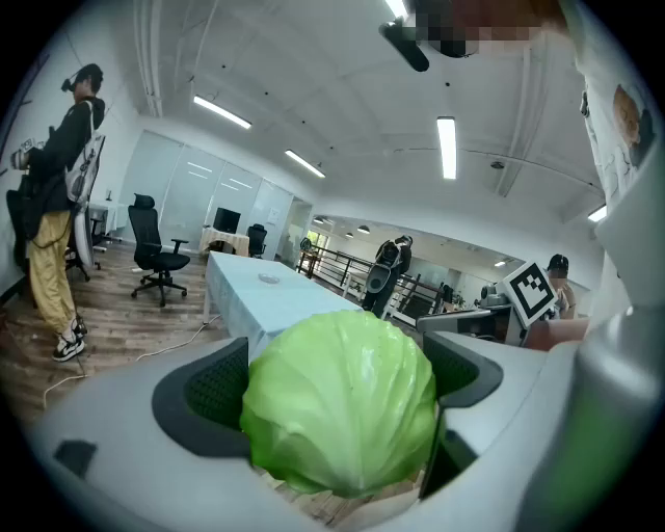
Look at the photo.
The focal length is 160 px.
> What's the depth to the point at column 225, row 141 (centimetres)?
276.6 centimetres
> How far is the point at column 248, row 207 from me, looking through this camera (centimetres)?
381.7 centimetres
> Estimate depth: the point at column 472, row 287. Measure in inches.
152.1 inches
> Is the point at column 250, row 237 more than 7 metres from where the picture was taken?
Nope
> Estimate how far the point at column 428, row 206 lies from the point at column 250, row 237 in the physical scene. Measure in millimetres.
4529 millimetres
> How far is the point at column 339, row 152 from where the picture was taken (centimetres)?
382.8 centimetres
